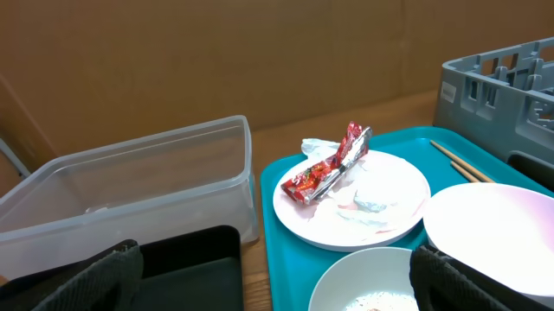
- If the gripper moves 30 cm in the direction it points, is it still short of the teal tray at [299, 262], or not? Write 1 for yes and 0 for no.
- 0
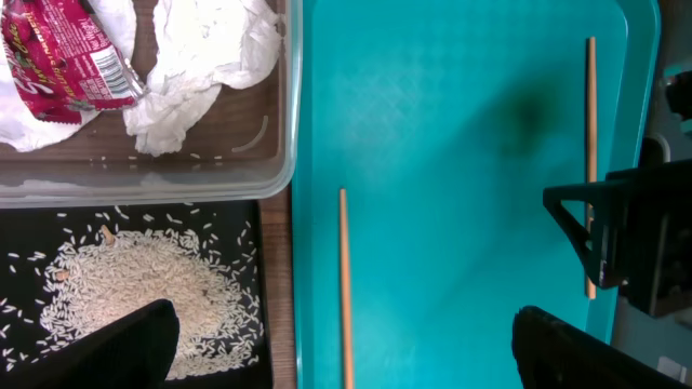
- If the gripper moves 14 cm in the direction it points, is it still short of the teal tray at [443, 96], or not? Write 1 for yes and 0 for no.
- 1
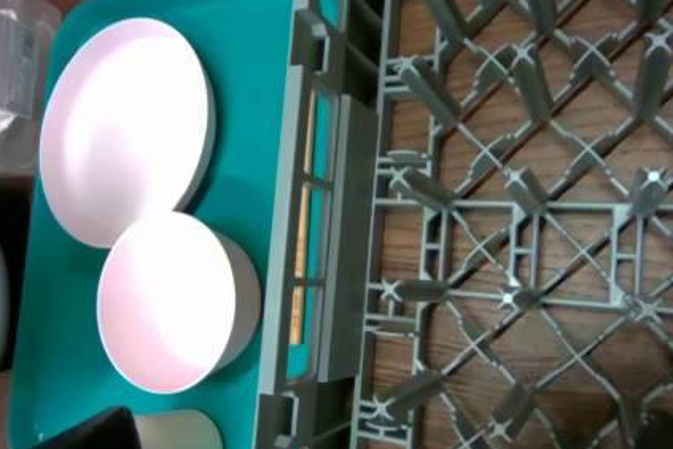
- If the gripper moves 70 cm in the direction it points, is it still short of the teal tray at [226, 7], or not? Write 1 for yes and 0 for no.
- 0
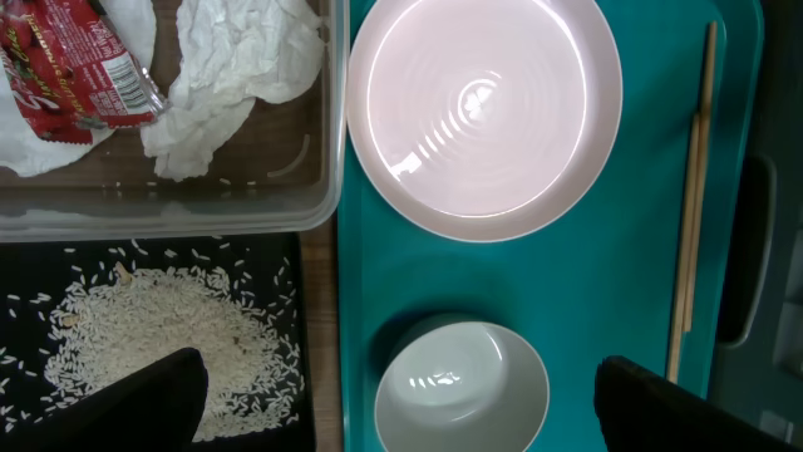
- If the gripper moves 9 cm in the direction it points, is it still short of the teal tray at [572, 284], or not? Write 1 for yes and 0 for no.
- 1
